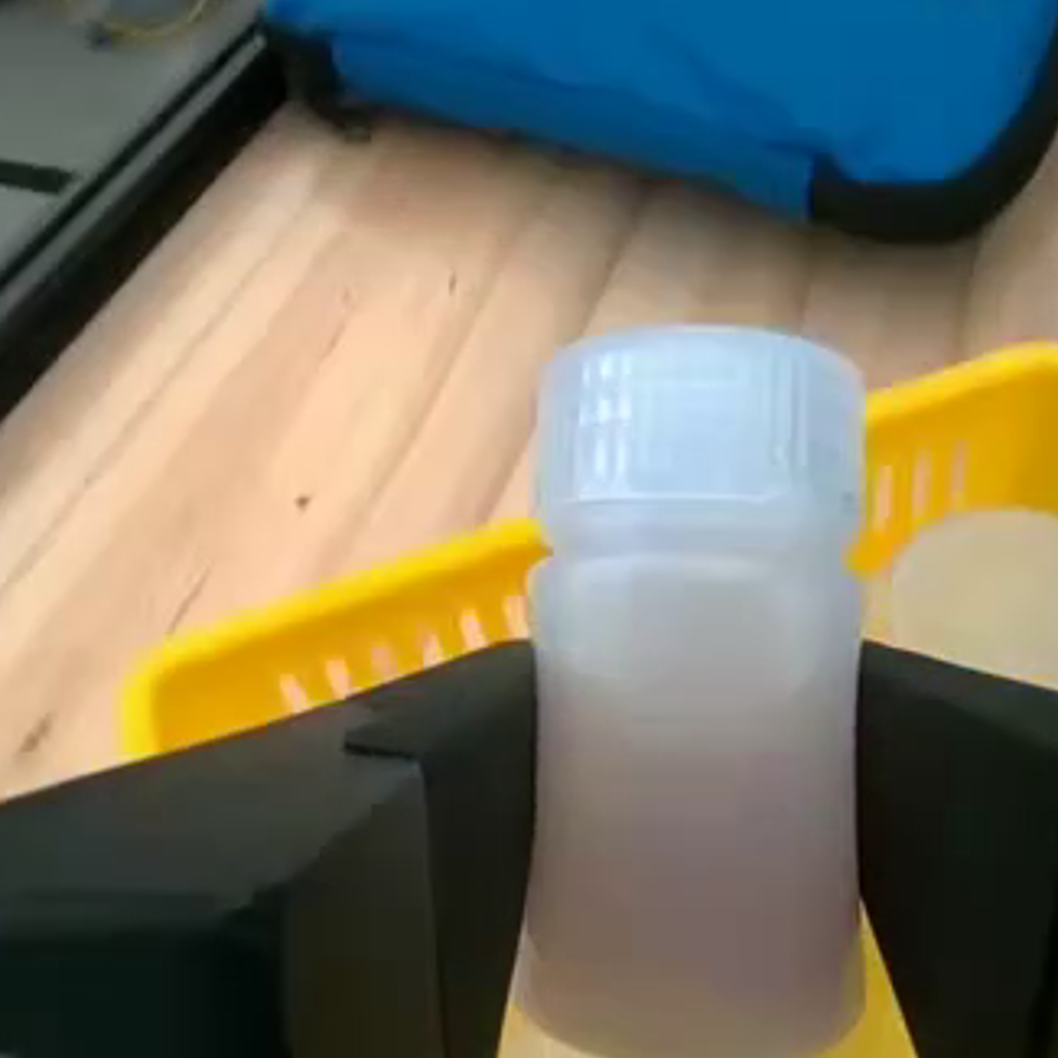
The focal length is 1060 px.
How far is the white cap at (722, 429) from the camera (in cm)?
9.9
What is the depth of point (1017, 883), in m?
0.070
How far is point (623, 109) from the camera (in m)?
0.265
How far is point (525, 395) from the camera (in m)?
0.251
